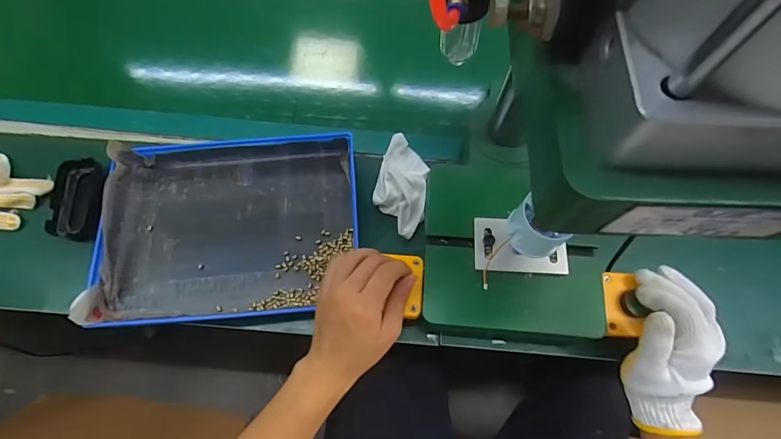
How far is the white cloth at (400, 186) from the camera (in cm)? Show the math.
Edges: (397, 133), (408, 239)
Real size ≈ 14.4 cm
Apparent size = √((408 − 397)² + (239 − 133)²) = 107 px
Focal length ≈ 400 px
Distance from the camera = focal length × real size / apparent size = 400 × 14.4 / 107 = 53.8 cm
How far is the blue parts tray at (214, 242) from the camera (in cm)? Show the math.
Edges: (96, 240), (358, 227)
Real size ≈ 34.5 cm
Apparent size = √((358 − 96)² + (240 − 227)²) = 262 px
Distance from the camera = focal length × real size / apparent size = 400 × 34.5 / 262 = 52.7 cm
